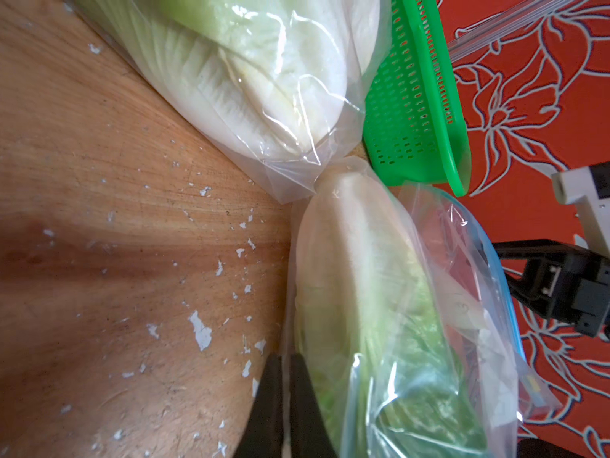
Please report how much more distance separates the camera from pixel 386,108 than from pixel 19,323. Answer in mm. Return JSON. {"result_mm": 219}
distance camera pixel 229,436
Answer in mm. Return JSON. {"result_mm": 139}
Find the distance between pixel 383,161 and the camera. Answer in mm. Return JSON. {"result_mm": 340}
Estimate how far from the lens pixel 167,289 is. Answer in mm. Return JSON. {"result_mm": 125}
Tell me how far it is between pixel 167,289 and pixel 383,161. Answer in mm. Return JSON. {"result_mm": 297}
